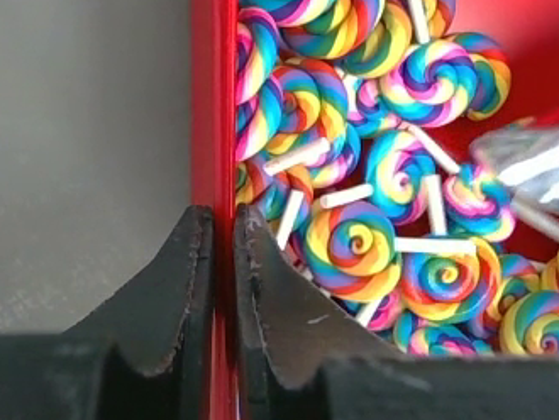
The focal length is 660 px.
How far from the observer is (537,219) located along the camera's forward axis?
0.672 ft

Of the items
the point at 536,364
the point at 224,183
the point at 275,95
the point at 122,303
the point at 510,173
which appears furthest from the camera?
the point at 510,173

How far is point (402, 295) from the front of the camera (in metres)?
0.19

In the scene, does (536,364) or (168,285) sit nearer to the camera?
(536,364)

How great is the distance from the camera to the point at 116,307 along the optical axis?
0.09 m

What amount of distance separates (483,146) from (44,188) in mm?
128

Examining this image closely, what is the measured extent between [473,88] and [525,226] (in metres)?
0.05

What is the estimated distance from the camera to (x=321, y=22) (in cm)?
16.7

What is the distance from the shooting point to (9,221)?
0.18 meters

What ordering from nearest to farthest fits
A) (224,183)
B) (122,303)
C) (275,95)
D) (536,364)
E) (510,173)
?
(536,364) < (122,303) < (224,183) < (275,95) < (510,173)

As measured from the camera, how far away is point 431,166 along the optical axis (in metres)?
0.19

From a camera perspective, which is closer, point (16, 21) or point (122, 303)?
point (122, 303)

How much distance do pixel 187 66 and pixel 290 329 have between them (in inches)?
4.75

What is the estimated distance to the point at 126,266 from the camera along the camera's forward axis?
196mm

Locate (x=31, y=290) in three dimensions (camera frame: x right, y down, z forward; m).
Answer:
(-0.073, 0.023, 0.191)

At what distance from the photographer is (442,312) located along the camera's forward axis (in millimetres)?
191

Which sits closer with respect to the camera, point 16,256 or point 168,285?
point 168,285

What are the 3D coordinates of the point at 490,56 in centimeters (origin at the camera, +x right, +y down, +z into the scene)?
(6.1, -4.5, 19.5)

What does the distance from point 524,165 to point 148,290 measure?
0.426 ft

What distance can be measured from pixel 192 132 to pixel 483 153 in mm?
85

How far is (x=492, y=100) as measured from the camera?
0.20m

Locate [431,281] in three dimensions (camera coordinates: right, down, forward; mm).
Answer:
(41, 19, 189)
